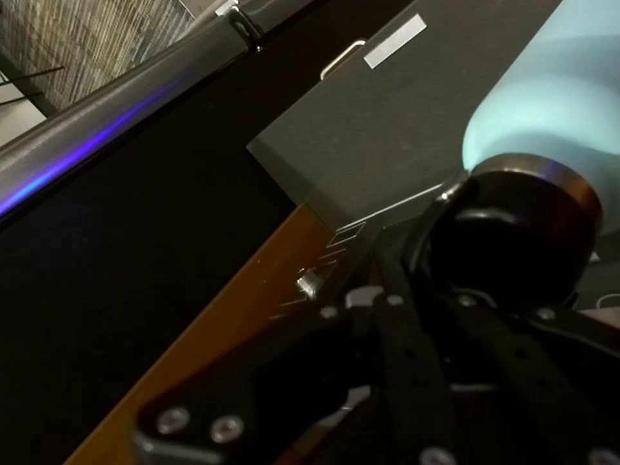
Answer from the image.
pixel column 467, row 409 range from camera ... 9 cm
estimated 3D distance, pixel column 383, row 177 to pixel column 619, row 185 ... 42 cm
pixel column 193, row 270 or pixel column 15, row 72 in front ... Pixel column 193, row 270
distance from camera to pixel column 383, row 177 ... 57 cm
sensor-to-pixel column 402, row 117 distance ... 50 cm
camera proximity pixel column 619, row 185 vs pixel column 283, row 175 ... Pixel column 619, row 185
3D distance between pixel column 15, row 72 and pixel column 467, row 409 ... 332 cm
